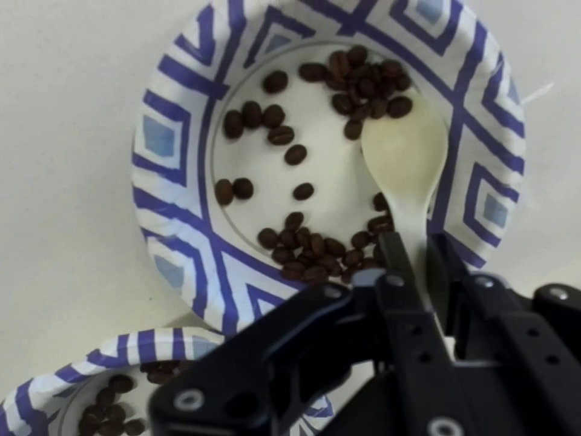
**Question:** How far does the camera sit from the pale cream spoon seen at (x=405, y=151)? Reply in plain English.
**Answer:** The depth is 18.9 cm.

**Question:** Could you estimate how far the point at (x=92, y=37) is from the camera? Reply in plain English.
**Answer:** I'd estimate 16.9 cm.

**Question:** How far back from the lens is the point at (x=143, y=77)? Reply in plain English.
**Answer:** I'd estimate 17.6 cm.

